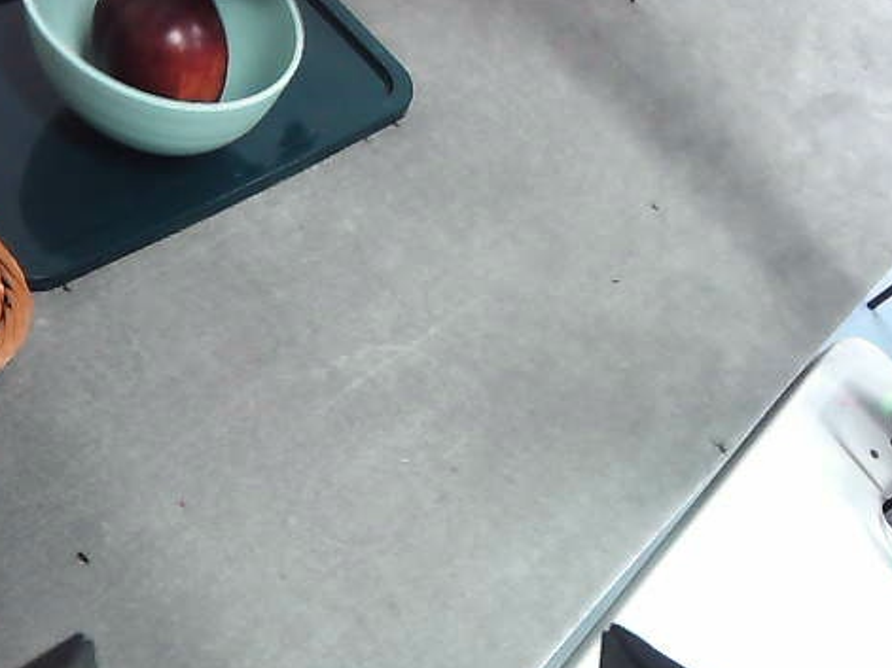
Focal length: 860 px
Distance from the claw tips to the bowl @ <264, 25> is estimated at 0.369 metres.
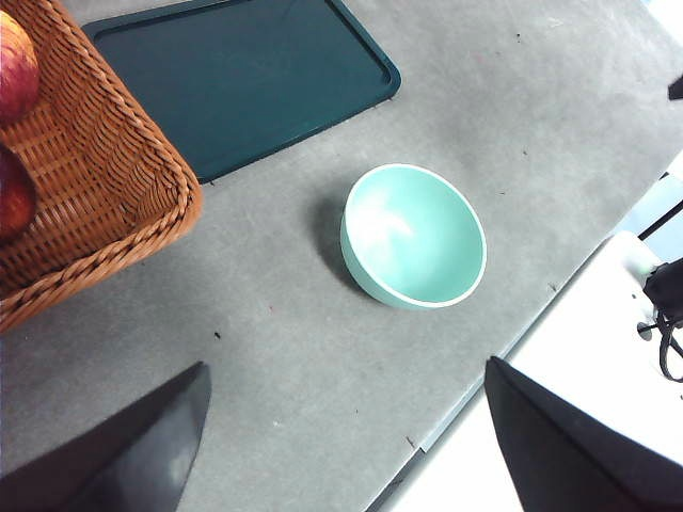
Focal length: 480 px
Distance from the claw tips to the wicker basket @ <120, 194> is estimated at 0.275 metres.
